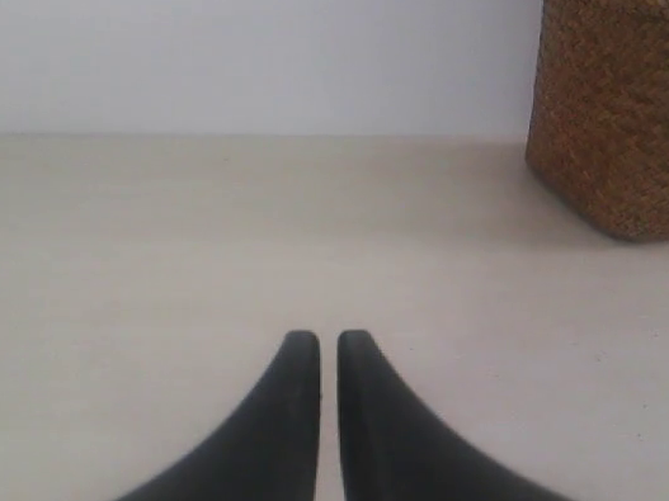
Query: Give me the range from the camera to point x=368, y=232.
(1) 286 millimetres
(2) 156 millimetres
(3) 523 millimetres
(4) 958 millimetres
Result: 3
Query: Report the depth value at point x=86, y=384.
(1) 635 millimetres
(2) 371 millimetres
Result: 2
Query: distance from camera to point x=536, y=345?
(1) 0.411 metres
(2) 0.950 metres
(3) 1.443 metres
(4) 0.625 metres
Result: 1
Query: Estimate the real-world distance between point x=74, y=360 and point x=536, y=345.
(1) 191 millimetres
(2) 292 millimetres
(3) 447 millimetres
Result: 2
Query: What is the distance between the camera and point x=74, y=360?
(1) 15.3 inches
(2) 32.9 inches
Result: 1
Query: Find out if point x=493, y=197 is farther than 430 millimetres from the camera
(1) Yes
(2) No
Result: 1
